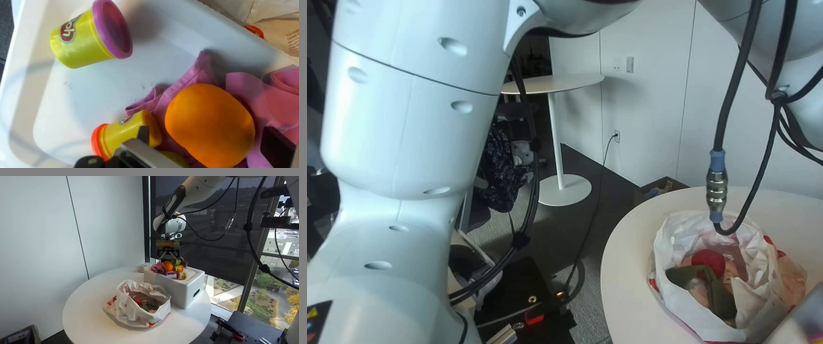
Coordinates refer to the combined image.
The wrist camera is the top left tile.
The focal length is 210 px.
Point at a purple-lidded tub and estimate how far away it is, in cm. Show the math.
Position in the image: (83, 37)
Edges: (49, 41), (127, 25)
Size in pixels = sqrt((127 - 49)**2 + (41 - 25)**2) = 80 px
Actual size ~ 6.6 cm
Depth = focal length * actual size / size in pixels = 210 * 6.6 / 80 = 17.3 cm
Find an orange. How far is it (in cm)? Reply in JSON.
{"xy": [210, 127], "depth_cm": 14.7}
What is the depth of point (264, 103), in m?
0.172
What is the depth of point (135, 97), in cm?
22.3
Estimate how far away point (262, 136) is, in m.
0.166
